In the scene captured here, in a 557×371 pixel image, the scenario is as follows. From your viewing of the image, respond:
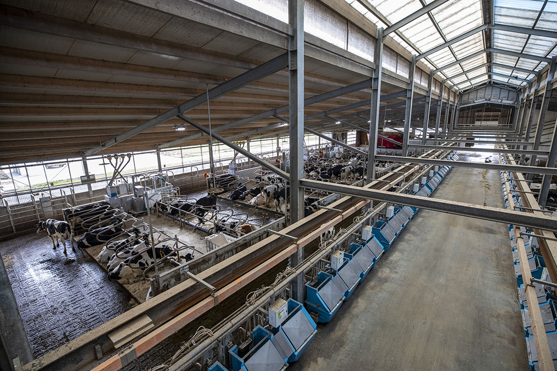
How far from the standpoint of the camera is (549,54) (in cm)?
870

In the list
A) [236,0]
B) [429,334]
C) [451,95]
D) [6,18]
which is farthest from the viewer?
[451,95]

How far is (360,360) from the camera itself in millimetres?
3986

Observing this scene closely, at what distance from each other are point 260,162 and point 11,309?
469 cm

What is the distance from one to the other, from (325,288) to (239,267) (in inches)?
93.3

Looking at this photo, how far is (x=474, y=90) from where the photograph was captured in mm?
23828

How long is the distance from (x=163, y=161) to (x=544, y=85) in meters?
35.1

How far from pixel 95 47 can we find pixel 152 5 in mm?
1347

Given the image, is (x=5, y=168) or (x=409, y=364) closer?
(x=409, y=364)

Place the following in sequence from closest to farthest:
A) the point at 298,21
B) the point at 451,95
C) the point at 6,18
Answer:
the point at 6,18 < the point at 298,21 < the point at 451,95

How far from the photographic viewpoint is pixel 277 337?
3768mm

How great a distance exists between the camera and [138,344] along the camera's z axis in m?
2.05

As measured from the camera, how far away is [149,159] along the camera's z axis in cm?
3681

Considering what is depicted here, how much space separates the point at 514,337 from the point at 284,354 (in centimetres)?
428

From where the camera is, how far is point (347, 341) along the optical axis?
14.2 ft

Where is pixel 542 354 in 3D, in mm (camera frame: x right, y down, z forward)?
(2943, 1887, 2684)

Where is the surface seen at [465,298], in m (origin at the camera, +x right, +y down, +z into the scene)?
(4.15, 2.51, 5.35)

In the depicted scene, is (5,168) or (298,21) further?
(5,168)

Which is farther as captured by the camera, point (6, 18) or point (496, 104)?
point (496, 104)

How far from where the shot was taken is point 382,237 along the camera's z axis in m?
7.05

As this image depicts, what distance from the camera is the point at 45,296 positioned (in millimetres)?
5602

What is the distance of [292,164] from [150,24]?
108 inches

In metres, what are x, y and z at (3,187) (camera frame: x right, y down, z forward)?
(-18.45, 0.16, 16.19)
